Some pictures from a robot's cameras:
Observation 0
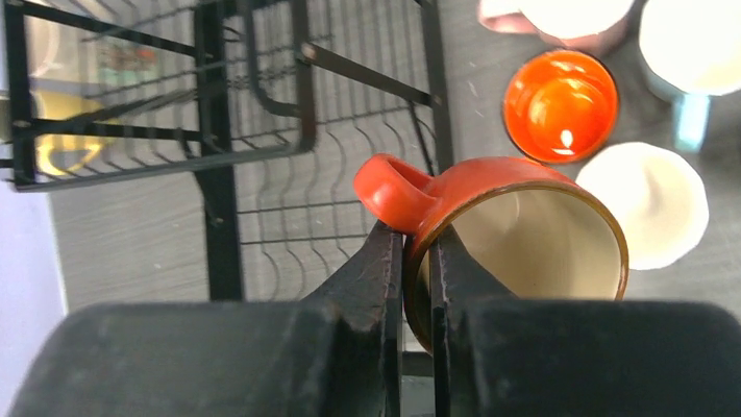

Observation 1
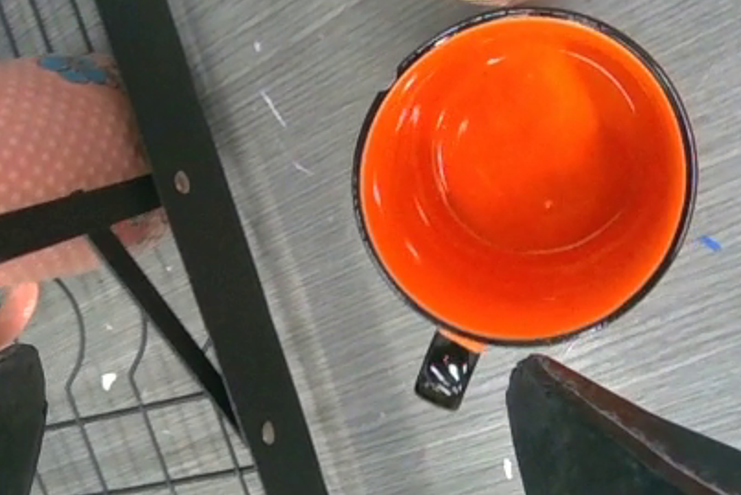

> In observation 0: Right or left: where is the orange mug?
right
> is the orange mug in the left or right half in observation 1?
right
